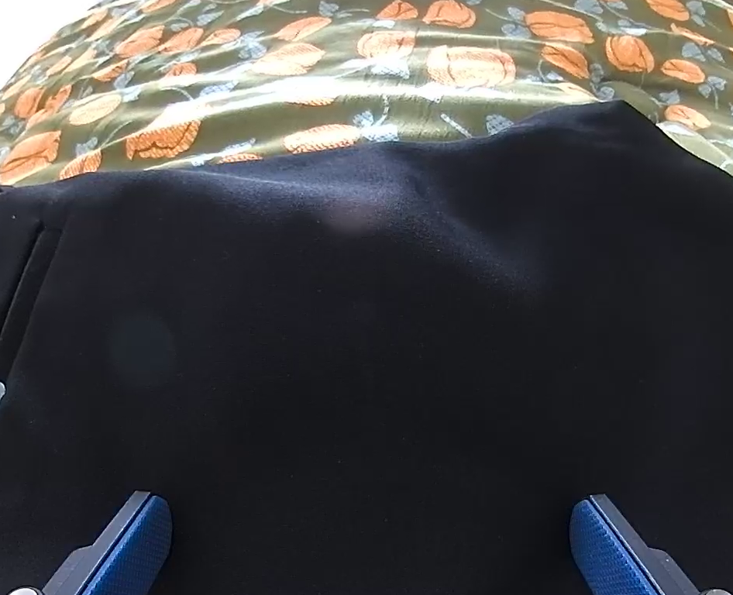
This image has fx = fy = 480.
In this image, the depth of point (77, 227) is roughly 12.9 centimeters.
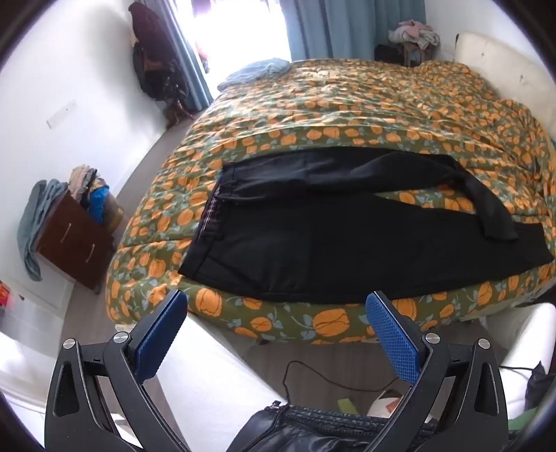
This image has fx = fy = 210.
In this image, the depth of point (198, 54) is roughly 206.4 centimeters.
